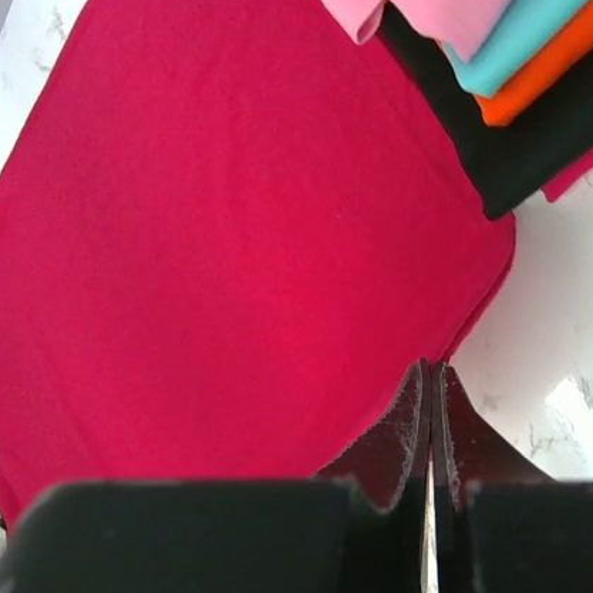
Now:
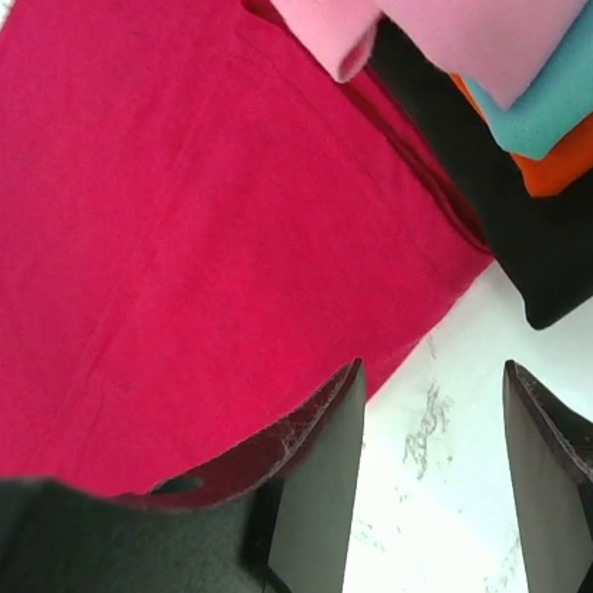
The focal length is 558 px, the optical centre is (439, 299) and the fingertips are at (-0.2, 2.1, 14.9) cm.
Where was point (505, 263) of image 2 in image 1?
[469, 172]
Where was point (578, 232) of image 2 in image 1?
[518, 150]
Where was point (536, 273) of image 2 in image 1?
[490, 180]
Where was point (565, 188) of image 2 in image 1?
[509, 120]
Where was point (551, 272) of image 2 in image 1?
[500, 179]
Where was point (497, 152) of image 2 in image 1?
[462, 92]
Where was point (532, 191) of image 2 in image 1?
[487, 121]
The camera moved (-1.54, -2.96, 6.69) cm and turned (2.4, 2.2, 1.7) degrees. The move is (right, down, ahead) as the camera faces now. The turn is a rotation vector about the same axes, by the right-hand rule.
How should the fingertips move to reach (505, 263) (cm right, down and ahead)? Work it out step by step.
In image 1: (469, 172)
Lens distortion: small
Corrected for the turn = (469, 172) rotated by (-2.4, -2.2, -1.7) degrees = (444, 196)
Parallax in y = 196 - 263 = -67 px
Pixels from centre = 196 - 299 = -103 px
Depth = (focal length * move down - pixels from centre * move ahead) / parallax = (558 * (-2.96) - (-103) * 6.69) / (-67) = (-1651.68 - (-689.07)) / (-67) = -962.61 / (-67) = 14.4 cm
Right of the camera = (x - centre x) * depth / focal length = (505 - 439) * 14.4 / 558 = 1.7 cm
Down from the camera = (y - centre y) * depth / focal length = (263 - 299) * 14.4 / 558 = -0.9 cm
Offset = (right, down, depth) - fingertips = (1.7, -0.9, 14.4) - (-0.2, 2.1, 14.9) = (1.9, -3.0, -0.5) cm
Between the fingers? no
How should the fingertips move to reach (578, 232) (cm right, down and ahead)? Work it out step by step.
In image 1: (518, 150)
Lens distortion: small
Corrected for the turn = (518, 150) rotated by (-2.4, -2.2, -1.7) degrees = (492, 173)
Parallax in x = 492 - 578 = -86 px
Pixels from centre = 492 - 439 = 53 px
Depth = (focal length * move right - pixels from centre * move ahead) / parallax = (558 * (-1.54) - 53 * 6.69) / (-86) = (-859.32 - 354.57) / (-86) = -1213.89 / (-86) = 14.1 cm
Right of the camera = (x - centre x) * depth / focal length = (578 - 439) * 14.1 / 558 = 3.5 cm
Down from the camera = (y - centre y) * depth / focal length = (232 - 299) * 14.1 / 558 = -1.7 cm
Offset = (right, down, depth) - fingertips = (3.5, -1.7, 14.1) - (-0.2, 2.1, 14.9) = (3.7, -3.8, -0.8) cm
Between the fingers? no
